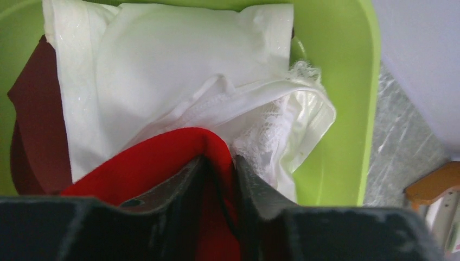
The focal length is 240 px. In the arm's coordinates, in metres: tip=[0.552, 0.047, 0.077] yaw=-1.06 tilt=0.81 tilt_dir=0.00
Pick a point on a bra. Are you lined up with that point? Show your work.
Bra: at (157, 163)
Where the gripper would land, going straight down: (219, 159)
Gap right in the image: about -0.039 m
Gap up in the image: about 0.005 m
Image right, in the arm's axes = (cos(yaw), sin(yaw)) = (cos(-1.06), sin(-1.06)) = (0.489, -0.872)
Image up, in the arm's axes = (-sin(yaw), cos(yaw)) = (0.872, 0.489)
Move = gap right * image right + gap up * image up = -0.039 * (0.489, -0.872) + 0.005 * (0.872, 0.489) = (-0.015, 0.036) m
Goal = tip + move = (0.552, 0.047) + (-0.015, 0.036) = (0.537, 0.083) m
Distance to move = sqrt((-0.015)^2 + 0.036^2) = 0.039 m
Lined up (within 0.02 m)? 0.039 >= 0.02, so no
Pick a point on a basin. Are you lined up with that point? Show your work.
Basin: at (347, 109)
Where the gripper would land, going straight down: (219, 159)
Gap right in the image: about 0.126 m
Gap up in the image: about 0.027 m
Image right, in the arm's axes = (cos(yaw), sin(yaw)) = (cos(-1.06), sin(-1.06)) = (0.489, -0.872)
Image up, in the arm's axes = (-sin(yaw), cos(yaw)) = (0.872, 0.489)
Move = gap right * image right + gap up * image up = 0.126 * (0.489, -0.872) + 0.027 * (0.872, 0.489) = (0.085, -0.097) m
Goal = tip + move = (0.552, 0.047) + (0.085, -0.097) = (0.637, -0.050) m
Distance to move = sqrt(0.085^2 + (-0.097)^2) = 0.129 m
Lined up (within 0.02 m)? 0.129 >= 0.02, so no
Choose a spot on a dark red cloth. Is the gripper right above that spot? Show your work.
Dark red cloth: at (32, 136)
Where the gripper would land, going straight down: (219, 159)
Gap right in the image: about -0.103 m
Gap up in the image: about 0.017 m
Image right, in the arm's axes = (cos(yaw), sin(yaw)) = (cos(-1.06), sin(-1.06)) = (0.489, -0.872)
Image up, in the arm's axes = (-sin(yaw), cos(yaw)) = (0.872, 0.489)
Move = gap right * image right + gap up * image up = -0.103 * (0.489, -0.872) + 0.017 * (0.872, 0.489) = (-0.036, 0.098) m
Goal = tip + move = (0.552, 0.047) + (-0.036, 0.098) = (0.516, 0.145) m
Distance to move = sqrt((-0.036)^2 + 0.098^2) = 0.104 m
Lined up (within 0.02 m)? 0.104 >= 0.02, so no
